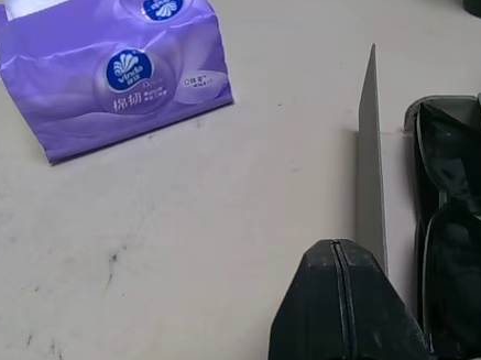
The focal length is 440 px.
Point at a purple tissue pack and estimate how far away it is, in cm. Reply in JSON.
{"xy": [100, 68], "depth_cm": 22.9}
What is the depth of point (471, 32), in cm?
32.8
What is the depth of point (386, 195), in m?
0.215
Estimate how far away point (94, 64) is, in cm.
22.7
